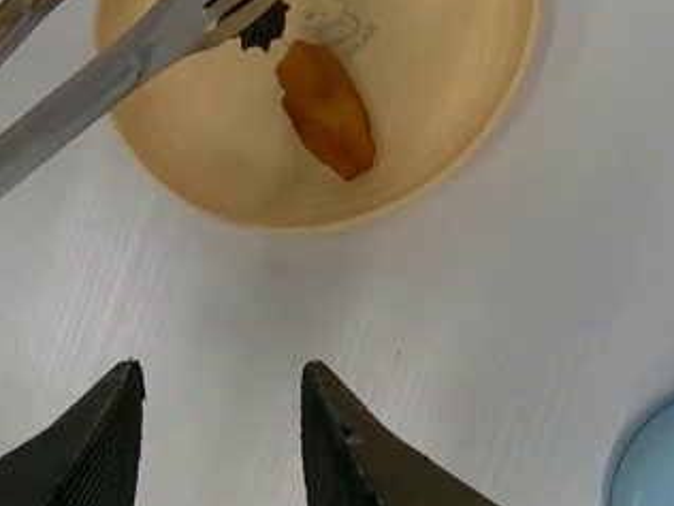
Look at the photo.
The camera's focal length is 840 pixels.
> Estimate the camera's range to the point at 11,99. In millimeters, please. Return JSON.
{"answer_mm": 415}
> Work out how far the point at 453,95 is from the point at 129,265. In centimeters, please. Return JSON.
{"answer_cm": 16.7}
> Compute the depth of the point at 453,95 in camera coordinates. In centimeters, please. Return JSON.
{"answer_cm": 36.6}
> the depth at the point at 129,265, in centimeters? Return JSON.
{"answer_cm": 39.2}
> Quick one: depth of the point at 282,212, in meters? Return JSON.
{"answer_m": 0.368}
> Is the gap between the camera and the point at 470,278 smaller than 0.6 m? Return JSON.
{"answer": true}
